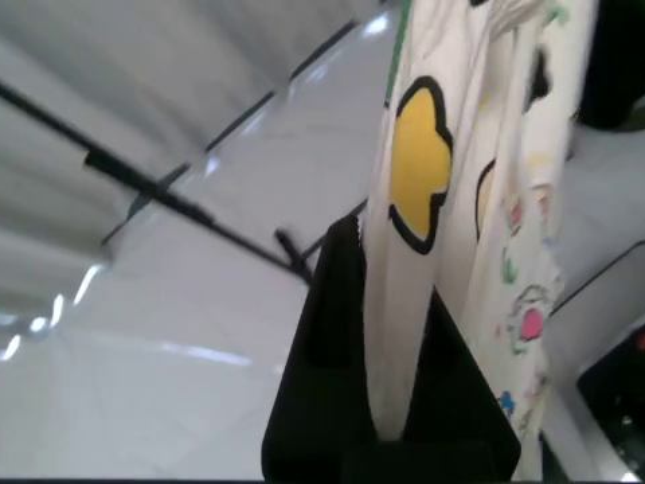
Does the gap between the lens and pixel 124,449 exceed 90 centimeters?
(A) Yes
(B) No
A
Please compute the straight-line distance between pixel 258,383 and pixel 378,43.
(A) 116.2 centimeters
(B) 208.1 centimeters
A
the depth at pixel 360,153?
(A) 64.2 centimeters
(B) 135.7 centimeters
B
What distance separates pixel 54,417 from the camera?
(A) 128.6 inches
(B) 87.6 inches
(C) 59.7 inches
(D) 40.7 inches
C
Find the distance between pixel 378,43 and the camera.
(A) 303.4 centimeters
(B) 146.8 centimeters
B
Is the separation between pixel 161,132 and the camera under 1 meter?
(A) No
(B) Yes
A
